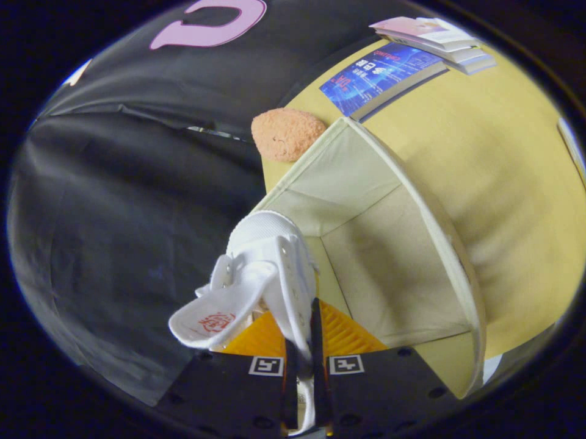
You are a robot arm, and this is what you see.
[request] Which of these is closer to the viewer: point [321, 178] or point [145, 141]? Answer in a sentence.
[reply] Point [321, 178] and point [145, 141] differ in depth, and the closer of them is point [321, 178].
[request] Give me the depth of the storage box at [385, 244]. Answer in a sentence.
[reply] The storage box at [385, 244] has a depth from the camera of 254 millimeters.
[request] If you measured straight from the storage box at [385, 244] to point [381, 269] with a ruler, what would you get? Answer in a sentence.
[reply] Measured point to point, the storage box at [385, 244] and point [381, 269] are 43 millimeters apart.
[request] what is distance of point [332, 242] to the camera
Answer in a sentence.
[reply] From the viewpoint of this photo, point [332, 242] is 317 millimeters away.
